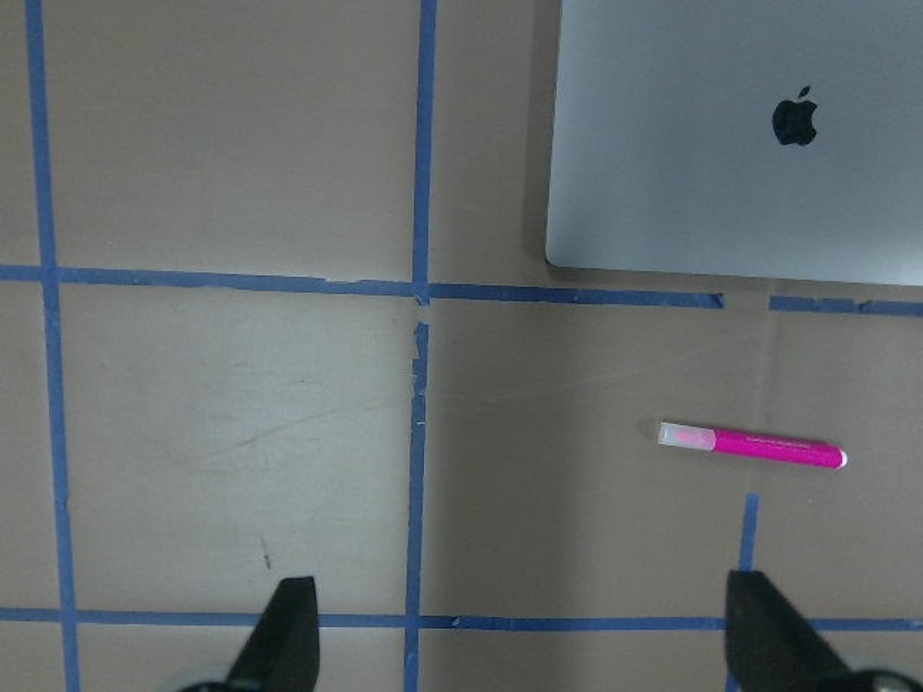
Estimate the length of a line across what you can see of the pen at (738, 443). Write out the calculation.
True size ≈ 13.7 cm
Edges: (658, 432), (846, 458)
Apparent size = √((846 - 658)² + (458 - 432)²) = 190 px
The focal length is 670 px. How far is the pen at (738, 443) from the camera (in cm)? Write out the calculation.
Distance = focal length · true size / apparent size = 670 · 13.7 / 190 = 48.3 cm
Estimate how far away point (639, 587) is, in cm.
48.6
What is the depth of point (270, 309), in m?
0.442
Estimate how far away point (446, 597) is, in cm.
48.0
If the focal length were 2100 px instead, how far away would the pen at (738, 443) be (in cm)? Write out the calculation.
Distance = focal length · true size / apparent size = 2100 · 13.7 / 190 = 151.4 cm
